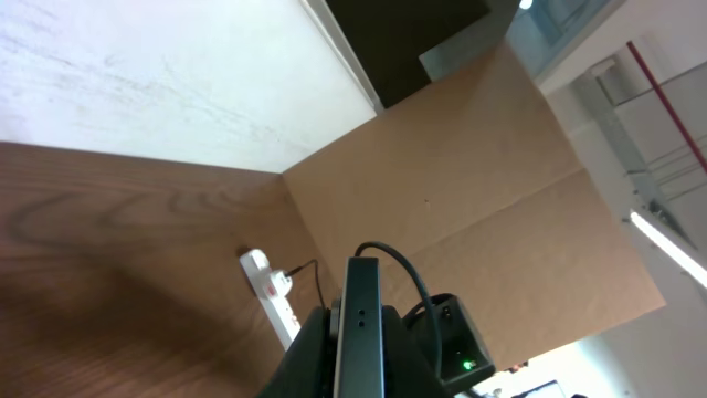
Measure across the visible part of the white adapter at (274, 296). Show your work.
Real size ~ 6.4 cm
Endpoints: (261, 303), (291, 288)
Size in pixels = sqrt((291 - 261)**2 + (303 - 288)**2) = 34 px
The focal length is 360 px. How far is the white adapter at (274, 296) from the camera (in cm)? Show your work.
Distance = focal length * real size / size in pixels = 360 * 6.4 / 34 = 67.8 cm
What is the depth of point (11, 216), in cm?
36.4
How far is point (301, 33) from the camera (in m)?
0.491
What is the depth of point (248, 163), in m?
0.897
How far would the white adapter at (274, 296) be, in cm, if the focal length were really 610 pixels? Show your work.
Distance = focal length * real size / size in pixels = 610 * 6.4 / 34 = 114.8 cm
